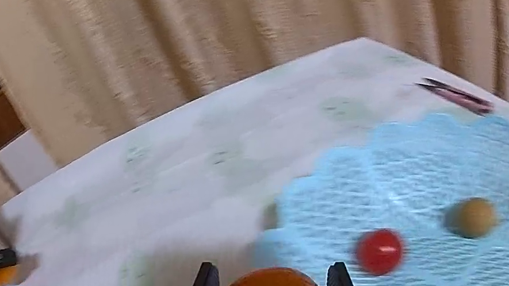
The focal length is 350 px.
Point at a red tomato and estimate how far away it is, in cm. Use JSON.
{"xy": [381, 250], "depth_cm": 19.6}
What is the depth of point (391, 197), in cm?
22.8
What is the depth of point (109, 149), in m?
0.448
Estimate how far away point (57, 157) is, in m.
0.616
